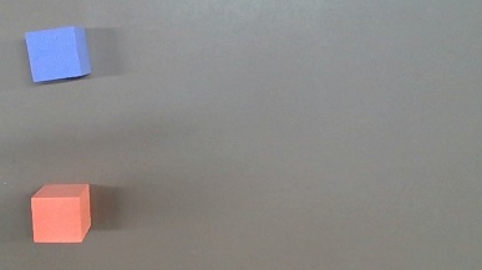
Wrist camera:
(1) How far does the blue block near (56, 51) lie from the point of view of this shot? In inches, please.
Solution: 23.0
